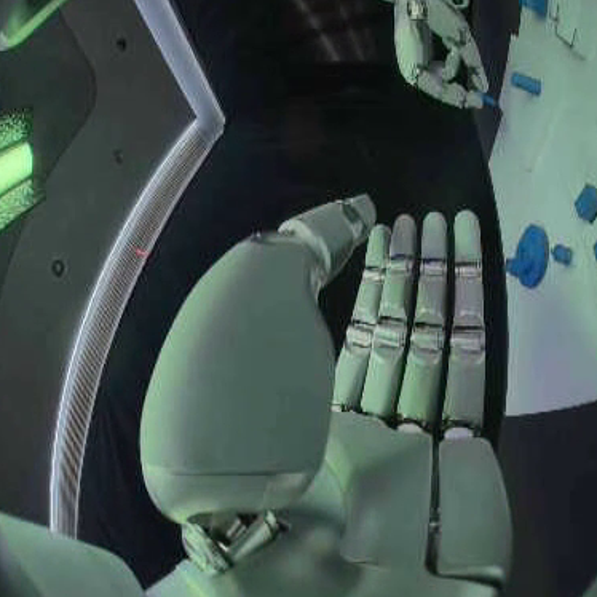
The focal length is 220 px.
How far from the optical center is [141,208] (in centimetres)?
134.5

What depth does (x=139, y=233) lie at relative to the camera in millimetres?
1363

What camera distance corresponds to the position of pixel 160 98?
1.269m

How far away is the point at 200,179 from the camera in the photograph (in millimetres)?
1469

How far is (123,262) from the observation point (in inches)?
51.48

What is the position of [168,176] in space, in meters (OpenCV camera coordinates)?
(-1.057, -0.762, 1.447)

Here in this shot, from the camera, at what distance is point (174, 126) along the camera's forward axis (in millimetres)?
1422

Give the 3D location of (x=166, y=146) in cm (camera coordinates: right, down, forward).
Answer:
(-110.4, -97.7, 141.5)

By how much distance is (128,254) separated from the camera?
4.346 ft

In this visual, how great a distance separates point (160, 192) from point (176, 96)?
70.5 cm

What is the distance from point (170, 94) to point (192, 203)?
87.9 centimetres

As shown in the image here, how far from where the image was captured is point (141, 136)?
4.092 ft

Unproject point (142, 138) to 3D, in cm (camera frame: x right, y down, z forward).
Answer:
(-125.2, -98.1, 126.5)

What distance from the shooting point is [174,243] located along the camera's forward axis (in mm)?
1323
